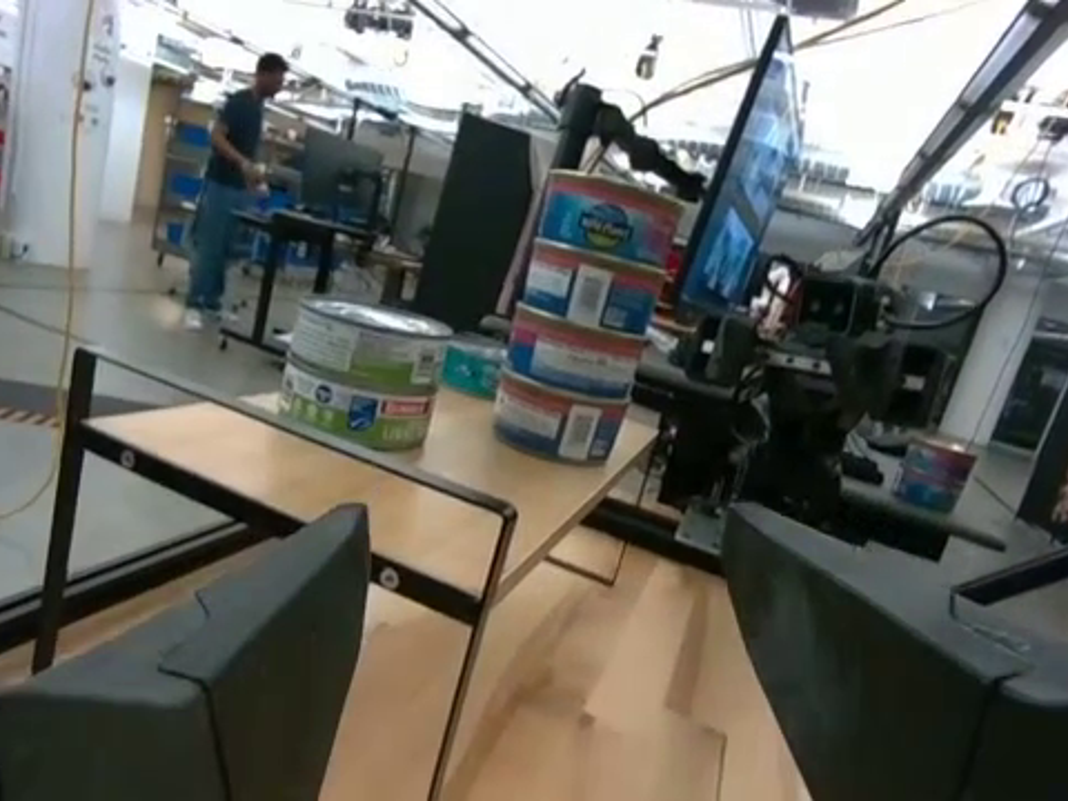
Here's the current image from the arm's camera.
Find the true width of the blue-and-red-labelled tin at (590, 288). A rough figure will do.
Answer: 4 cm.
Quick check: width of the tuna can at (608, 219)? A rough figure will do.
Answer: 4 cm.
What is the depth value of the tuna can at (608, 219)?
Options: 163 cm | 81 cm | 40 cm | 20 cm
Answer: 40 cm
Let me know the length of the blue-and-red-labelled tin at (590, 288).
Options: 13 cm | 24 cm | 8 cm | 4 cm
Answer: 8 cm
